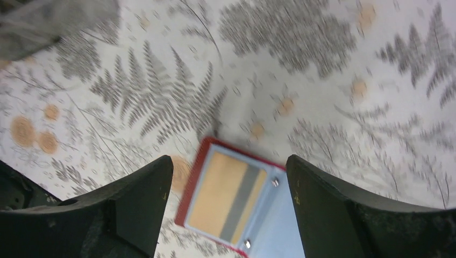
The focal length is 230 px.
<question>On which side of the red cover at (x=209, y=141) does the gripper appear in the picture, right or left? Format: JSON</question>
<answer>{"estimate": "right"}</answer>
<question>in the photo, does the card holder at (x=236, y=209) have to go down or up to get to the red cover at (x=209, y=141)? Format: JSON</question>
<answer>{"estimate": "up"}</answer>
